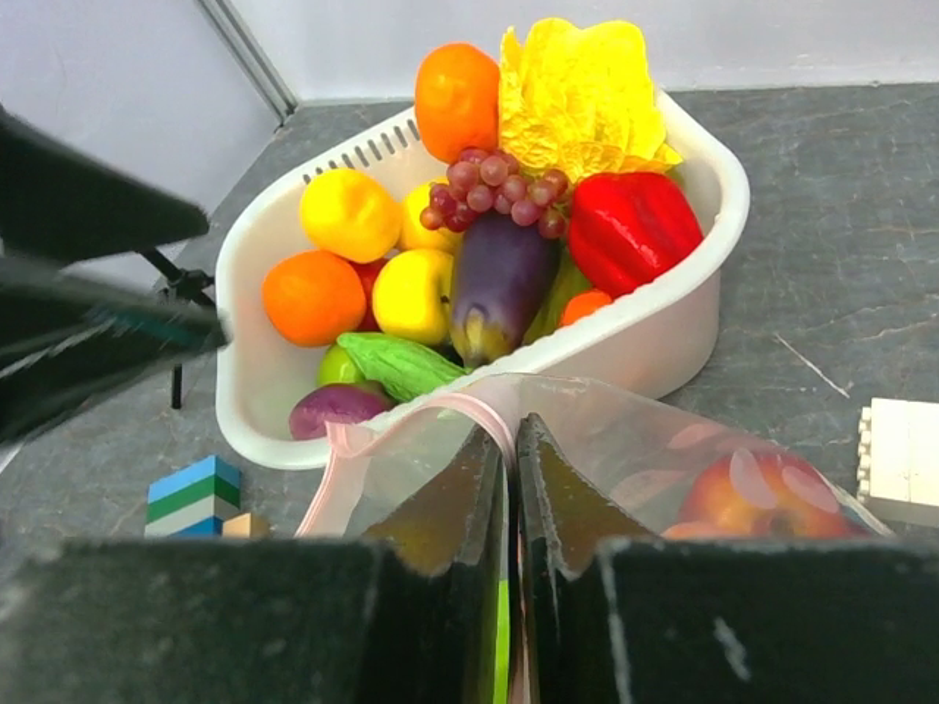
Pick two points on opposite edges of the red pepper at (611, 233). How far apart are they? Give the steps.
Actual size: about 7.5 cm
Endpoints: (572, 254), (684, 195)
Size in the image = sqrt((684 - 572)^2 + (254 - 195)^2) = 127 px
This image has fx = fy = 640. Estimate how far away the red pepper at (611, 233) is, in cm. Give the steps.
Depth = focal length * actual size / size in the image = 640 * 7.5 / 127 = 37.8 cm
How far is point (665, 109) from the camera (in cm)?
41.9
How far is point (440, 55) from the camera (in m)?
0.435
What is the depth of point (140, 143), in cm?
80.2
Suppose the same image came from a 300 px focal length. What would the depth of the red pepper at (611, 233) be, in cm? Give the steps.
Depth = focal length * actual size / size in the image = 300 * 7.5 / 127 = 17.7 cm
